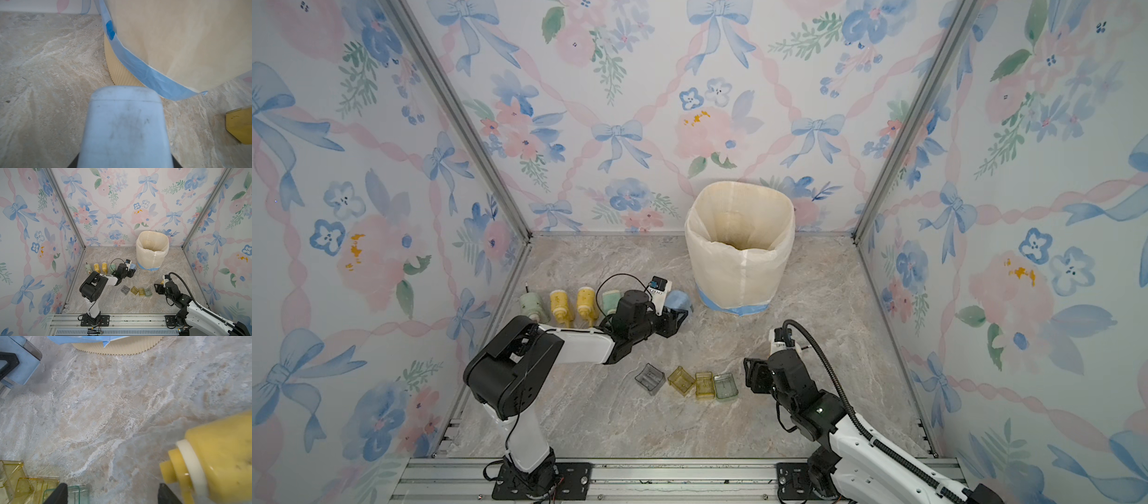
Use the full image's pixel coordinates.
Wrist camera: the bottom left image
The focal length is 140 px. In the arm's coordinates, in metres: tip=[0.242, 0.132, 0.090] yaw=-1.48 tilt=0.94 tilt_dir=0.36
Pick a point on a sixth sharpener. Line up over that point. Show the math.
Sixth sharpener: at (250, 458)
Spot straight below the gripper: (139, 486)
Offset right in the image ≈ 0.077 m
Offset up in the image ≈ 0.016 m
Image right, in the arm's axes = (cos(yaw), sin(yaw)) = (cos(-1.48), sin(-1.48)) = (0.091, -0.996)
Image up, in the arm's axes = (-sin(yaw), cos(yaw)) = (0.996, 0.091)
Move = offset right * image right + offset up * image up = 0.077 * (0.091, -0.996) + 0.016 * (0.996, 0.091) = (0.023, -0.075) m
Goal = tip + move = (0.242, 0.132) + (0.023, -0.075) = (0.265, 0.057) m
Length of the move = sqrt(0.023^2 + (-0.075)^2) = 0.078 m
Lined up to begin with (within 0.02 m)? 0.078 >= 0.02, so no
